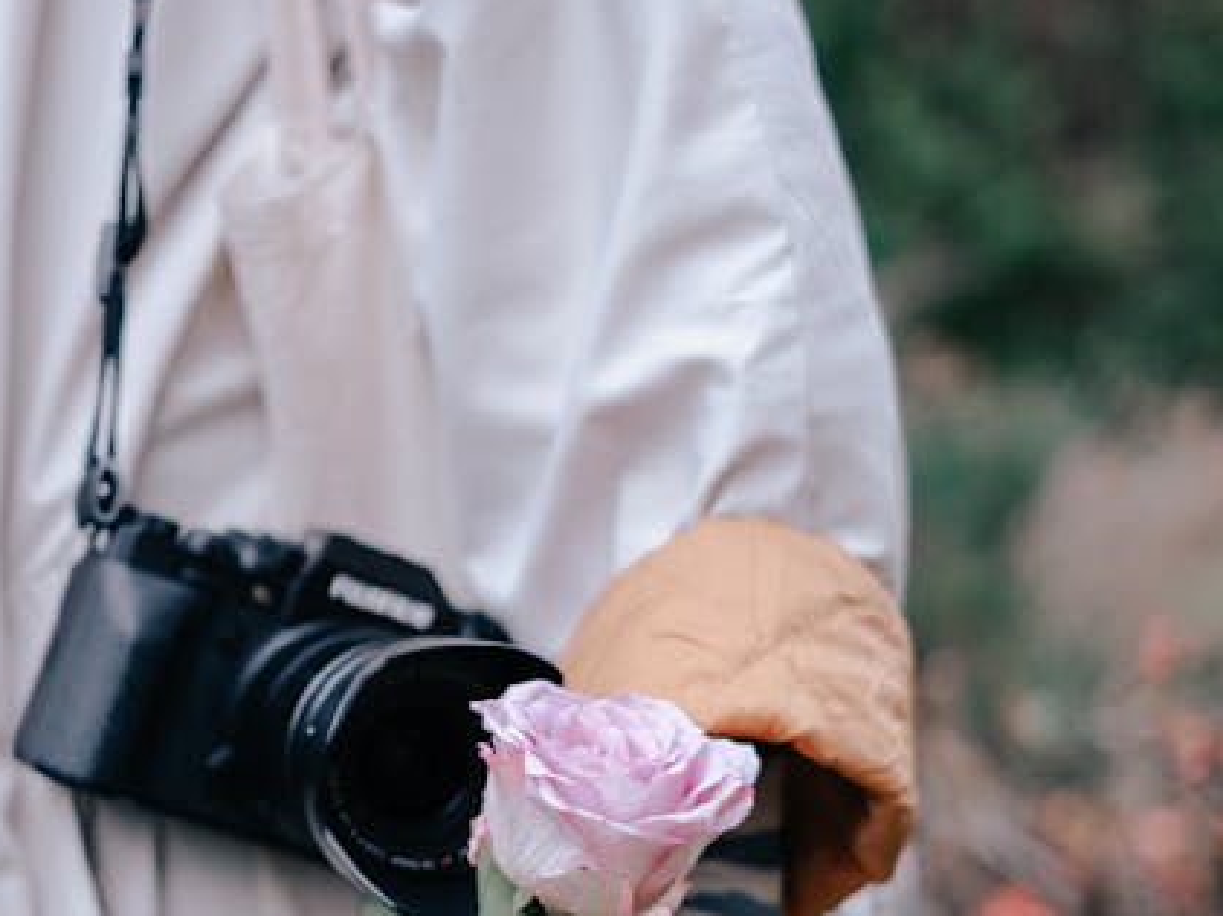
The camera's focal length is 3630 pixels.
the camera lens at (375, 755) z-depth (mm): 915
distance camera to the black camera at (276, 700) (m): 0.934
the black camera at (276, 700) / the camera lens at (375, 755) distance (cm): 3.5
